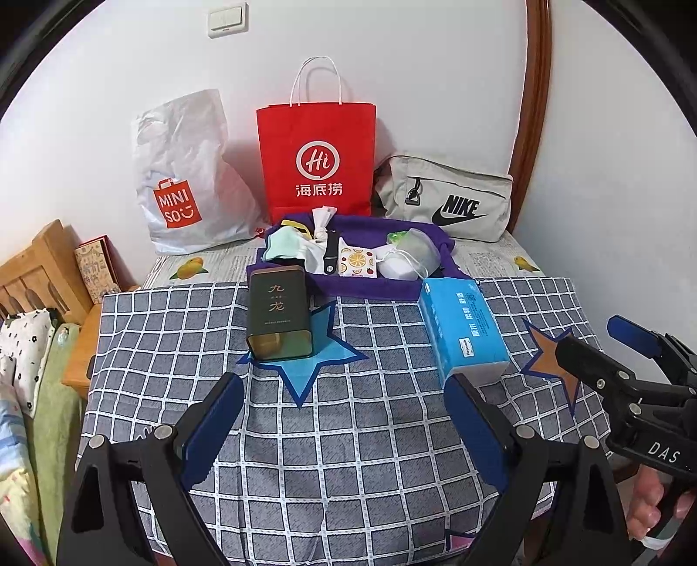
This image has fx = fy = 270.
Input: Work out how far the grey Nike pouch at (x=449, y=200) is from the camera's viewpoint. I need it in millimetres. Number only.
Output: 525
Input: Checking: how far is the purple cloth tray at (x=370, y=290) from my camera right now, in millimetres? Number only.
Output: 416
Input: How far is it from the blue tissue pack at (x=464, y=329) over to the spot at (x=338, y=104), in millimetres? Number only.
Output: 441
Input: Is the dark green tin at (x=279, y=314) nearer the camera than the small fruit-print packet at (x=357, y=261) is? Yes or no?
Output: Yes.
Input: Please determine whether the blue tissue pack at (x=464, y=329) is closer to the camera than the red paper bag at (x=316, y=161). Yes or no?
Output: Yes.
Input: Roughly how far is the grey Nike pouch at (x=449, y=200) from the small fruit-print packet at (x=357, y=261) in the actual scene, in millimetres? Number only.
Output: 272
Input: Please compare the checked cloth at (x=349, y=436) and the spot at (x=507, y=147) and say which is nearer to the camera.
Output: checked cloth at (x=349, y=436)
